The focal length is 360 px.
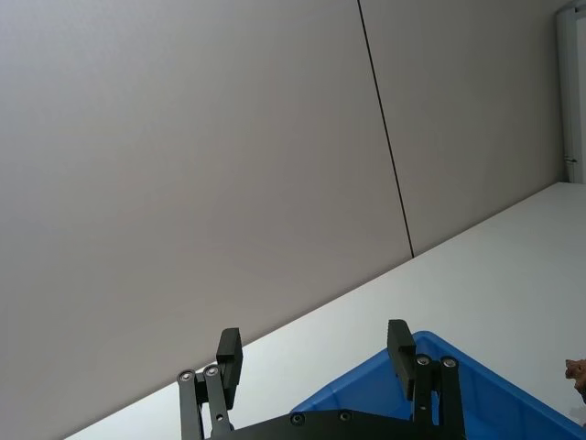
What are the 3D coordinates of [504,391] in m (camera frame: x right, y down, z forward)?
(0.175, 0.148, 0.297)

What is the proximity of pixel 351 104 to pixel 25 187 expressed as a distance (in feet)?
1.532

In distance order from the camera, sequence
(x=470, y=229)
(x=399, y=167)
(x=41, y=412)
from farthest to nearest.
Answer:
(x=470, y=229) > (x=399, y=167) > (x=41, y=412)

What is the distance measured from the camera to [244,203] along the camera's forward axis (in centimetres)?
54.1

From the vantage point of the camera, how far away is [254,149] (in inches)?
21.04

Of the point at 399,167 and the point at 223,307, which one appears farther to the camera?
the point at 399,167

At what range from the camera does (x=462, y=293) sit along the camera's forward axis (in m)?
0.541

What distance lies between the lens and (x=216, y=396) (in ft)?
0.495

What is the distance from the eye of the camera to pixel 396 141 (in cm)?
63.0

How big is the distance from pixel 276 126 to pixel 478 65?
1.378 feet

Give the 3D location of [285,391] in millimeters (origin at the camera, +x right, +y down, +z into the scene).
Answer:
(-12, 225, 456)

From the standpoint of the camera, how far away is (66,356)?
1.555ft

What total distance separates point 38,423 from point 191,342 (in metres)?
0.212

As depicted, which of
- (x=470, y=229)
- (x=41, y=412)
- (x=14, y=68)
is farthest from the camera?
(x=470, y=229)

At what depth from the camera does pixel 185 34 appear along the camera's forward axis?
47.4 cm

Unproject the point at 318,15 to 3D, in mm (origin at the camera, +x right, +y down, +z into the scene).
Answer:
(36, -300, 541)

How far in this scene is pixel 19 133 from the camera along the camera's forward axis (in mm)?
419

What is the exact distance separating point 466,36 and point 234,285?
1.963 feet

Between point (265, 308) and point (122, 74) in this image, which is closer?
point (122, 74)

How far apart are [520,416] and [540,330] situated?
0.183 meters

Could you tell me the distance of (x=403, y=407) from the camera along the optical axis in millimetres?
375

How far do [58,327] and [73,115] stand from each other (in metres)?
0.272

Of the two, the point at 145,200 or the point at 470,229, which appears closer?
the point at 145,200
